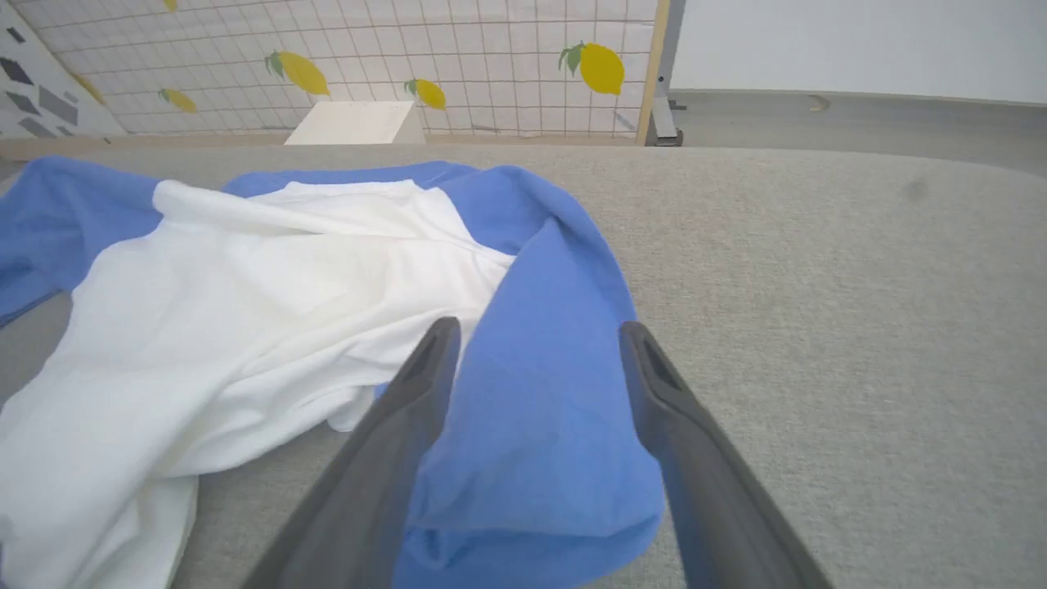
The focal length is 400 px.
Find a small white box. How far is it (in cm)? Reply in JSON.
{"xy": [339, 123], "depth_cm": 79.6}
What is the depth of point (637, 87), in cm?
74.2
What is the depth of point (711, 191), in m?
0.284
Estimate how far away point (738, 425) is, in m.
0.184
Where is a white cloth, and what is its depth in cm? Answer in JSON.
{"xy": [259, 309], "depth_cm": 20.9}
